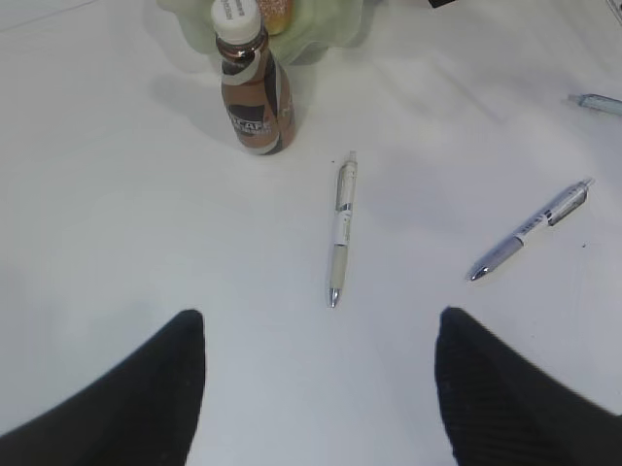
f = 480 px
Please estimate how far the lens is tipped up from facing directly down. around 18°
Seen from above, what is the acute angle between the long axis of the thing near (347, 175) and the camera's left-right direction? around 83°
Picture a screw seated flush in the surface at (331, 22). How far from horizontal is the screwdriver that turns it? around 65°
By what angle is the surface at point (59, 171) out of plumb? around 90°
